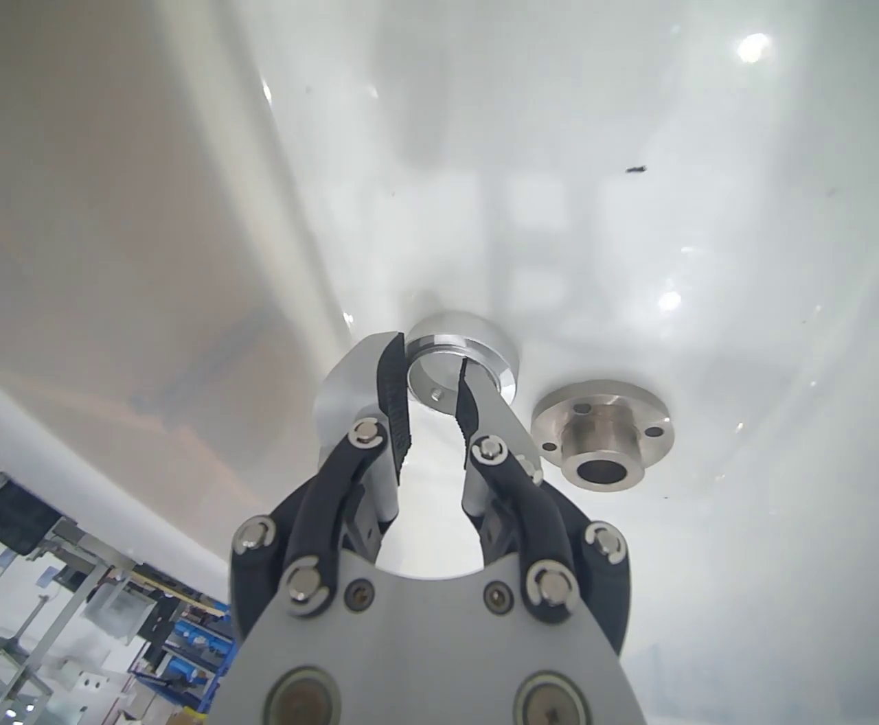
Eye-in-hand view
If someone looked at this image through the back of the sheet, on which side of the round metal flange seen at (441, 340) would they see the round grey metal hub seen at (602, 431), right or left?
Answer: left
Scanning the image left to right, which of the round grey metal hub or the round metal flange would the arm reach last?
Answer: the round grey metal hub
